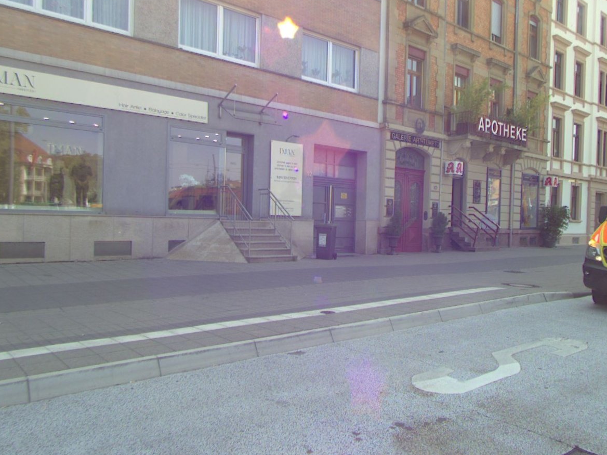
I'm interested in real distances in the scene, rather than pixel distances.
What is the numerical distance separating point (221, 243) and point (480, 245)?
454 inches

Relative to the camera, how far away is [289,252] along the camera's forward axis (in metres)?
14.2

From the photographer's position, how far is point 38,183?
15.8 m

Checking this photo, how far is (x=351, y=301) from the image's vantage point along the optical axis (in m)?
7.39

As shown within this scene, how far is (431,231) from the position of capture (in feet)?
67.6

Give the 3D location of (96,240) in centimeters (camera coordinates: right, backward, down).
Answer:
(-500, -1248, 30)

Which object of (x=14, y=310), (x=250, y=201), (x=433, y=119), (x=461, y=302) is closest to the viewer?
(x=14, y=310)

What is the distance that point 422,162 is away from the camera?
20.7 metres

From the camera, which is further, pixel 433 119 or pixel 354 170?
pixel 433 119

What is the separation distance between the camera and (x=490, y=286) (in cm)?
920

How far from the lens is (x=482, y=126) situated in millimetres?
20911

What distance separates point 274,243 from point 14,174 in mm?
12254

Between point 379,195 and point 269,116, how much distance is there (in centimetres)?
541

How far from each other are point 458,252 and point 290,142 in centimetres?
786

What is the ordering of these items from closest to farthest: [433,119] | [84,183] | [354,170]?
[84,183], [354,170], [433,119]

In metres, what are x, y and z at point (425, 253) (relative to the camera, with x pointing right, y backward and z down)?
(4.50, -18.97, 0.91)

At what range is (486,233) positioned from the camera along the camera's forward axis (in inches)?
920

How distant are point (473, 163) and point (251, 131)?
1161 cm

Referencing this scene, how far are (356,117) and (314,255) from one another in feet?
16.9

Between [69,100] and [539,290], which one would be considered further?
[69,100]

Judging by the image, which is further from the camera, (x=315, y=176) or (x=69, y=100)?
(x=315, y=176)

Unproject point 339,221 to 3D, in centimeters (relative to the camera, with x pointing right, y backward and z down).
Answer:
(127, -1837, -23)

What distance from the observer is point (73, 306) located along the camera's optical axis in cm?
702
